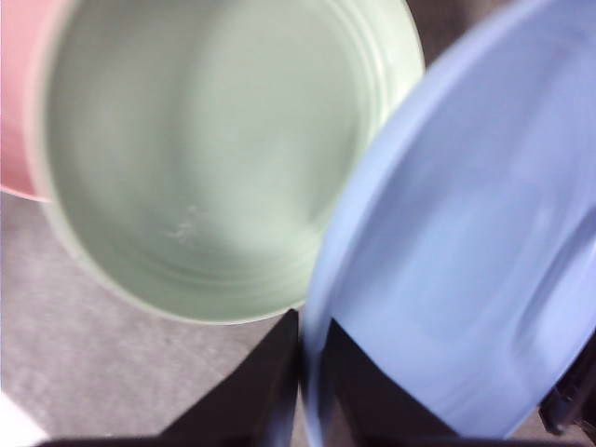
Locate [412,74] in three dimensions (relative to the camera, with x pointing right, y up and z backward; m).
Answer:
(0.058, 0.080, -0.229)

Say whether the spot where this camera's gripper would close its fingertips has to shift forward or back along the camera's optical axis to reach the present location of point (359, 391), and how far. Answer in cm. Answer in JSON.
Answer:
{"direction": "back", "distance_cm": 4.6}

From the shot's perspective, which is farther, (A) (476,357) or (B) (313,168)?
(B) (313,168)

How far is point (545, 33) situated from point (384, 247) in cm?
8.5

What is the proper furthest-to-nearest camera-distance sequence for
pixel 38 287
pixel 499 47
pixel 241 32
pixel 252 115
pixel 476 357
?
pixel 38 287, pixel 252 115, pixel 241 32, pixel 476 357, pixel 499 47

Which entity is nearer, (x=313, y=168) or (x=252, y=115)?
(x=252, y=115)

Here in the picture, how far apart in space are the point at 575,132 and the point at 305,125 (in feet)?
0.431

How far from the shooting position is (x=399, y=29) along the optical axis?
0.712ft

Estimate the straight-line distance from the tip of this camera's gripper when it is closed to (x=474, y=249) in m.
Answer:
0.074

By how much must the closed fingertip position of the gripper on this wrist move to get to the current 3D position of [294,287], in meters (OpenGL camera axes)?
(-0.007, -0.010, -0.132)

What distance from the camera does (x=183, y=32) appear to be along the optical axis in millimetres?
185

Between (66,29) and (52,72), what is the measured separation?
0.63 inches

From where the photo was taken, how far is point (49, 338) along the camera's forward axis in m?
0.368

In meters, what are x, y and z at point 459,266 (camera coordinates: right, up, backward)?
(0.058, -0.017, -0.157)

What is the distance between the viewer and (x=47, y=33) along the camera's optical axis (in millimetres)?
148

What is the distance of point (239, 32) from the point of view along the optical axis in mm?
199

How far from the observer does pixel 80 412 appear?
352 millimetres

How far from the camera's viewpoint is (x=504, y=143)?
141 mm

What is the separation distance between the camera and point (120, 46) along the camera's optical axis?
0.171m

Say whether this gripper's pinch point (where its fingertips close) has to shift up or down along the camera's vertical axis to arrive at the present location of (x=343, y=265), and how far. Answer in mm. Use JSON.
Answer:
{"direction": "up", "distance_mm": 19}

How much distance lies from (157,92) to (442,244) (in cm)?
13.9

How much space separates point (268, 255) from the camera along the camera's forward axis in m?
0.254

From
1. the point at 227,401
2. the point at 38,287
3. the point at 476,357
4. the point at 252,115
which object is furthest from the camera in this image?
the point at 38,287

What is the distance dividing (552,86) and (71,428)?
41.6 centimetres

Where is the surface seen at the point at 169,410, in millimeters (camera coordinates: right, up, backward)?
(-105, -145, -324)
